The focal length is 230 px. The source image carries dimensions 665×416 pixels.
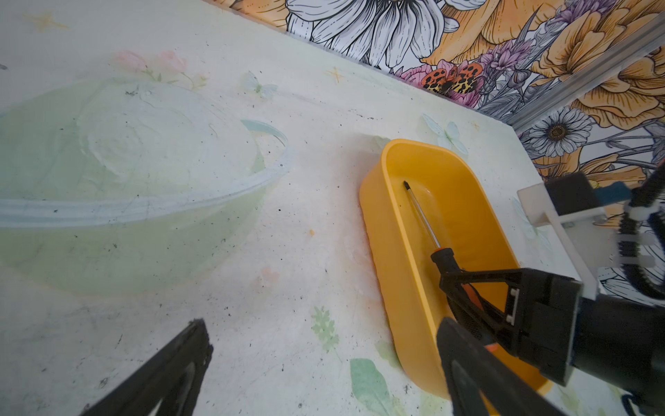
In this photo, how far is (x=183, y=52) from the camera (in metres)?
0.274

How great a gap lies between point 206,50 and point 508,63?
2.067 ft

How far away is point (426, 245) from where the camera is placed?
31.6 centimetres

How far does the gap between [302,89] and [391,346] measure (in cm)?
32.2

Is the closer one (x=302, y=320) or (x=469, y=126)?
(x=302, y=320)

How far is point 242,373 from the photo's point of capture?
0.174m

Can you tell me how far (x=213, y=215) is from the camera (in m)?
0.212

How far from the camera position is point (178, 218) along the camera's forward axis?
0.651 ft

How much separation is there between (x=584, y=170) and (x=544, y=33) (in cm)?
33.8

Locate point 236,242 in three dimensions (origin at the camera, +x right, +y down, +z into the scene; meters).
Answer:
(-0.080, 0.035, 0.211)

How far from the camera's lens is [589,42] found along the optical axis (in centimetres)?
51.8

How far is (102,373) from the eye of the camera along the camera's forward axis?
0.144 meters

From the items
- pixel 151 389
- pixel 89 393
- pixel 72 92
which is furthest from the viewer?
pixel 72 92

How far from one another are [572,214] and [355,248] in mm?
190

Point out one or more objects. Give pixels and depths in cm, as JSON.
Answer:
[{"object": "screwdriver", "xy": [422, 216], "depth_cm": 32.8}]

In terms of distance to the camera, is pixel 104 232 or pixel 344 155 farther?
pixel 344 155

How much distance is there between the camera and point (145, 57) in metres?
0.250

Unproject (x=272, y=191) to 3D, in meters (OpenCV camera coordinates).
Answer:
(-0.056, -0.010, 0.248)
